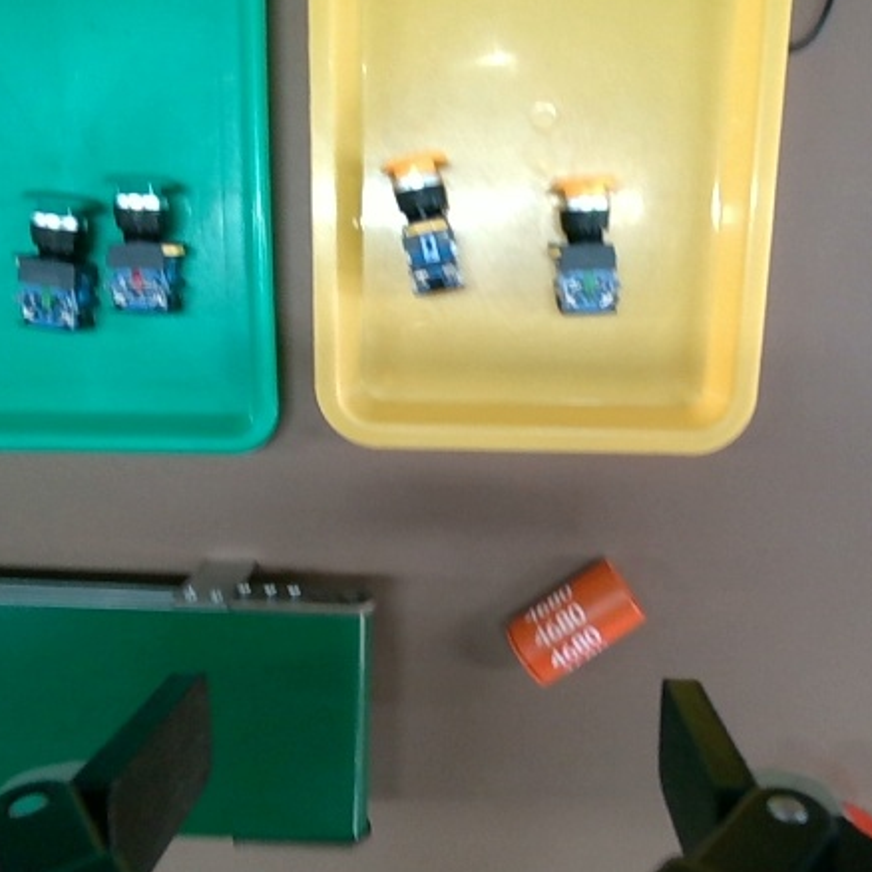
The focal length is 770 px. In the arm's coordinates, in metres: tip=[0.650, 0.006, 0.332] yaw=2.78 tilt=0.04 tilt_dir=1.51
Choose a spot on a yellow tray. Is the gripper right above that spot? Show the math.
Yellow tray: at (534, 56)
Going straight down, the gripper lands at: (463, 437)
Error right in the image ≈ 0.044 m
Error up in the image ≈ 0.222 m
Image right, in the arm's axes = (cos(yaw), sin(yaw)) = (cos(2.78), sin(2.78)) = (-0.935, 0.354)
Image up, in the arm's axes = (-sin(yaw), cos(yaw)) = (-0.354, -0.935)
Move = error right × image right + error up × image up = 0.044 × (-0.935, 0.354) + 0.222 × (-0.354, -0.935) = (-0.120, -0.192) m
Goal = tip + move = (0.650, 0.006) + (-0.120, -0.192) = (0.530, -0.186) m
Distance to move = √((-0.120)² + (-0.192)²) = 0.226 m
Lined up (within 0.02 m)? 0.226 ≥ 0.02, so no
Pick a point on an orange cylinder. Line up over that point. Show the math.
Orange cylinder: at (592, 608)
Going straight down, the gripper lands at: (463, 437)
Error right in the image ≈ 0.079 m
Error up in the image ≈ -0.109 m
Image right, in the arm's axes = (cos(yaw), sin(yaw)) = (cos(2.78), sin(2.78)) = (-0.935, 0.354)
Image up, in the arm's axes = (-sin(yaw), cos(yaw)) = (-0.354, -0.935)
Move = error right × image right + error up × image up = 0.079 × (-0.935, 0.354) + (-0.109) × (-0.354, -0.935) = (-0.035, 0.130) m
Goal = tip + move = (0.650, 0.006) + (-0.035, 0.130) = (0.615, 0.136) m
Distance to move = √((-0.035)² + 0.130²) = 0.135 m
Lined up already (within 0.02 m)? 0.135 ≥ 0.02, so no
